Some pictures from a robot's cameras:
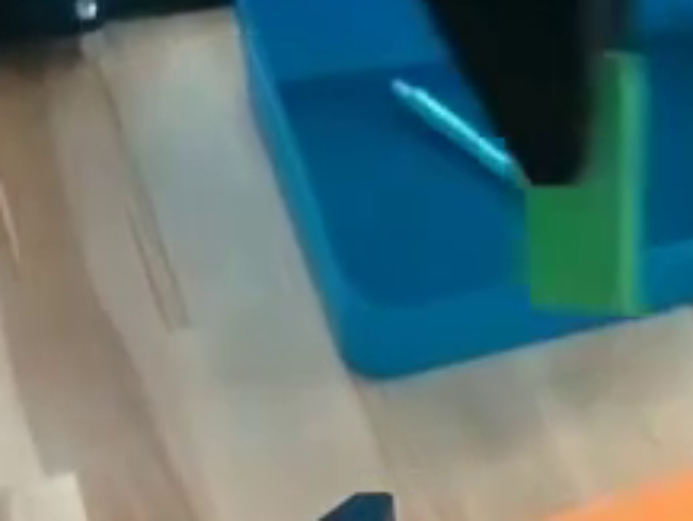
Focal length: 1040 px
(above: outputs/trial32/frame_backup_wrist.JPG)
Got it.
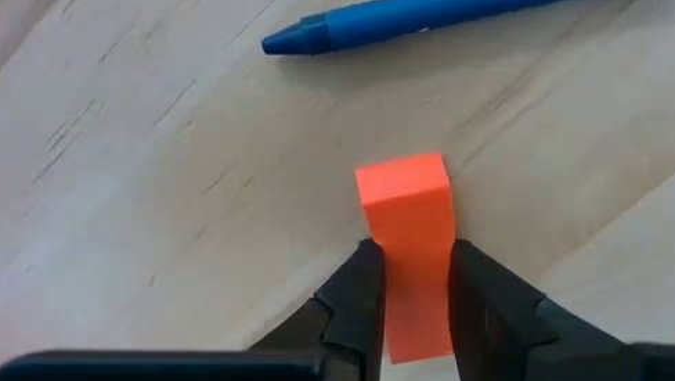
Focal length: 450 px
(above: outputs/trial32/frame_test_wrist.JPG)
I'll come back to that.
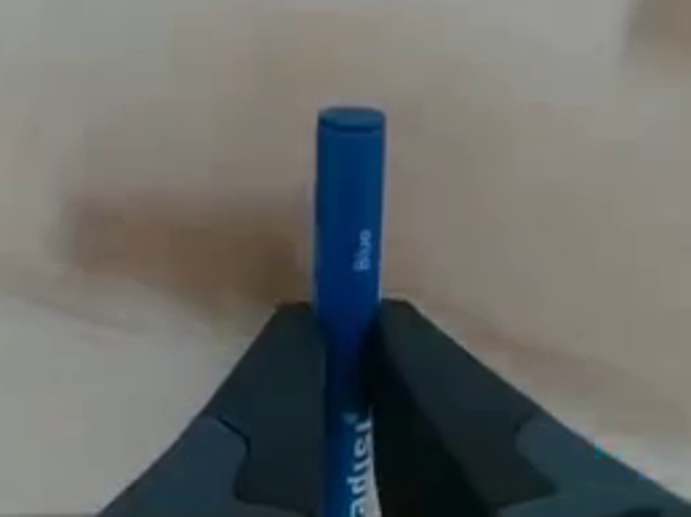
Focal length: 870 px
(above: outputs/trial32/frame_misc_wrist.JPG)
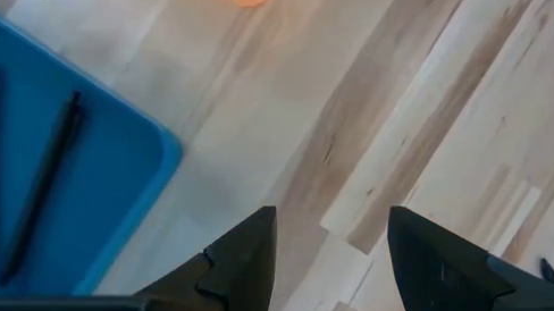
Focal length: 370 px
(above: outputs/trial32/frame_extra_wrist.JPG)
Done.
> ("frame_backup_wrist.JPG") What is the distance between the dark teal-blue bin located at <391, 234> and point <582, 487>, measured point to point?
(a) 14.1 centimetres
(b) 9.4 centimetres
a
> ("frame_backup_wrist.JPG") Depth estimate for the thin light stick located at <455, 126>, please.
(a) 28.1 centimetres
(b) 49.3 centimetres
b
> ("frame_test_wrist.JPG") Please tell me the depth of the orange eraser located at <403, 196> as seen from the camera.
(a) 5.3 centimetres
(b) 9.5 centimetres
b
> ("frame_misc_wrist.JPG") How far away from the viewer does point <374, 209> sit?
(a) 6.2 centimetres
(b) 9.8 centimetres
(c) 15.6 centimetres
b
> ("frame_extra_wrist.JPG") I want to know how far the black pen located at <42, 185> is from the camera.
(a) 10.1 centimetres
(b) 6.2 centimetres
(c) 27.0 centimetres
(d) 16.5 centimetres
c
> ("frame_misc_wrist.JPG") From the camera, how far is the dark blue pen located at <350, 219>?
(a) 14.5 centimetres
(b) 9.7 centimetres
b
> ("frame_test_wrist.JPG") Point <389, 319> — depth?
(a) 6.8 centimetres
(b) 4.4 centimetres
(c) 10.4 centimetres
c
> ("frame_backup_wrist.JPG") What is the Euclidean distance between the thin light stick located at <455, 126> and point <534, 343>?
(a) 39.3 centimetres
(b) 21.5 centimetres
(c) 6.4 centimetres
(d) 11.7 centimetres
d
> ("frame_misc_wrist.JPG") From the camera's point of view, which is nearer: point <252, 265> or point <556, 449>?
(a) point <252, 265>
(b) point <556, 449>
b
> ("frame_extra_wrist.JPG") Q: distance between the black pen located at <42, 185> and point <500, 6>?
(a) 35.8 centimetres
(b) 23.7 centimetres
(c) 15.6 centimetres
a
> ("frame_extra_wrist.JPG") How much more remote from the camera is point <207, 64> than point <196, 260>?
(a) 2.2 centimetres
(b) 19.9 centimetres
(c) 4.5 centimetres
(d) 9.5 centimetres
b
